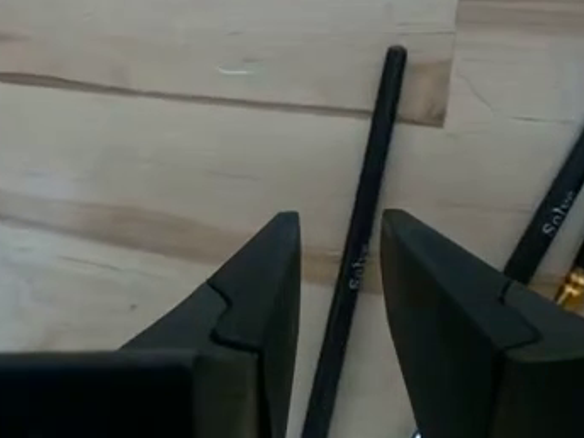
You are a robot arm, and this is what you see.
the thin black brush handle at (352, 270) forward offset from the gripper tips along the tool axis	26 mm
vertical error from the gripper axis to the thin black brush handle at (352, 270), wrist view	down by 22 mm
